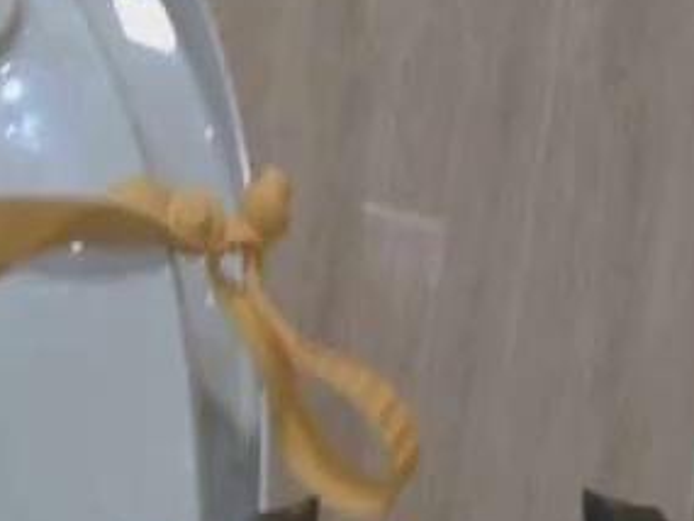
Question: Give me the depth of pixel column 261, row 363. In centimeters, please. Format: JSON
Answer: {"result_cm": 24.6}

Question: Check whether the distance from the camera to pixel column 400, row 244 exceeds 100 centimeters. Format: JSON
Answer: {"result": false}

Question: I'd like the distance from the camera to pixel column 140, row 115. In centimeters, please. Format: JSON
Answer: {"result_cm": 26.4}

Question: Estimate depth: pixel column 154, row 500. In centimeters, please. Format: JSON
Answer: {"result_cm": 22.4}

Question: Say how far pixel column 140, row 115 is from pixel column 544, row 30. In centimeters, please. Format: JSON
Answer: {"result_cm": 39.0}

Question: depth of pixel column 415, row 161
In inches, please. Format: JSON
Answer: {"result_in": 22.4}

